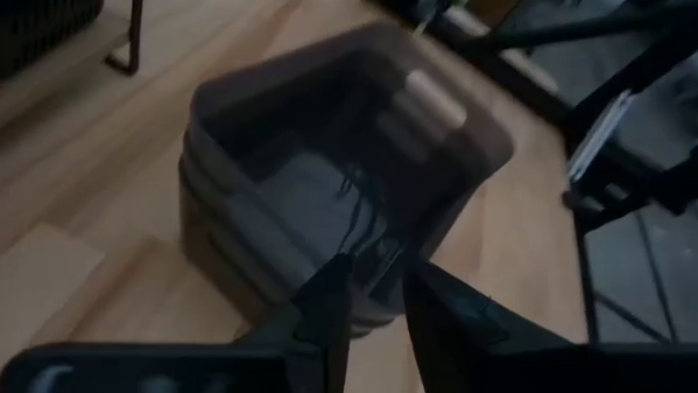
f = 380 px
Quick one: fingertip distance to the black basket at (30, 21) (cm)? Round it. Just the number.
23
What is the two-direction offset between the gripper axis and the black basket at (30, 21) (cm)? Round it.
18 left, 8 up
